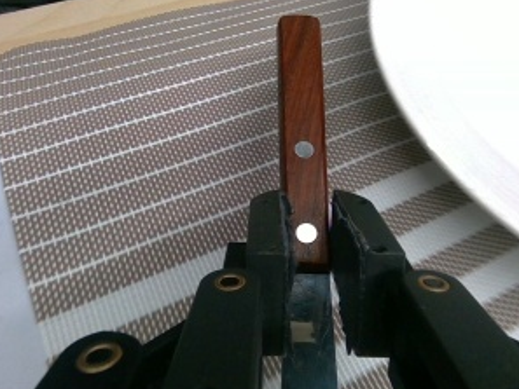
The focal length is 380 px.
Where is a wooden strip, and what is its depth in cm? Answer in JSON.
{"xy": [297, 28], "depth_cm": 12.7}
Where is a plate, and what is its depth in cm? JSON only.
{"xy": [512, 65], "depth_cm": 18.0}
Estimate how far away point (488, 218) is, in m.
0.148
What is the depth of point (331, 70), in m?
0.175
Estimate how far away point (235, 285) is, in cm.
7.3
